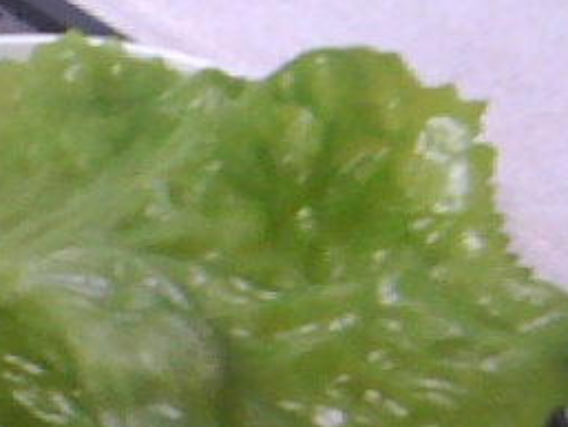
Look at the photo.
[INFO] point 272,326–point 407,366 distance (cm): 1.9
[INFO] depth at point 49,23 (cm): 22.7
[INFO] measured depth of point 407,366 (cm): 15.1
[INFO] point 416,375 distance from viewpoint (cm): 15.1
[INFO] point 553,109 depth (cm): 22.4
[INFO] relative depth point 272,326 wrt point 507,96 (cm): -7.3
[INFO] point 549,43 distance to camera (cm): 23.3
